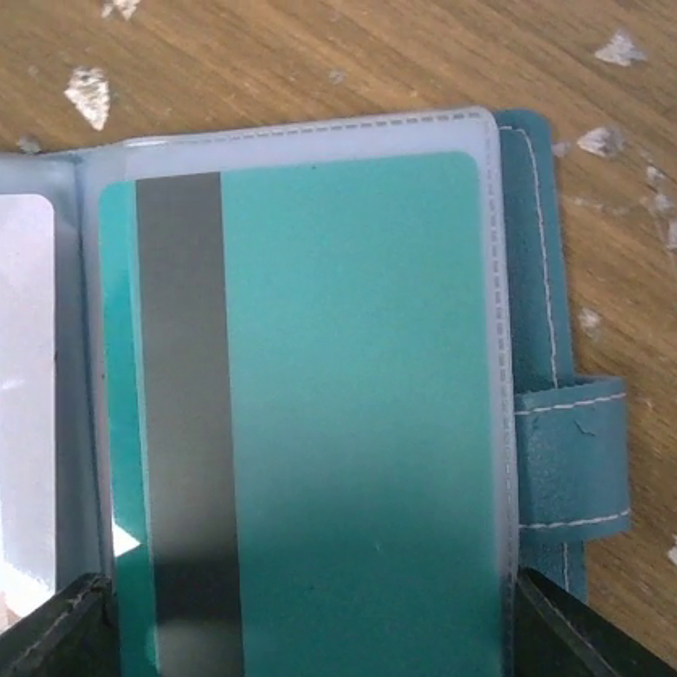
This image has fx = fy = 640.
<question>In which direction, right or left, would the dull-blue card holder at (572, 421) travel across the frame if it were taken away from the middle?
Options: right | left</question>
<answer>right</answer>
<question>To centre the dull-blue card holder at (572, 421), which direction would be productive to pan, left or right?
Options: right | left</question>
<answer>right</answer>
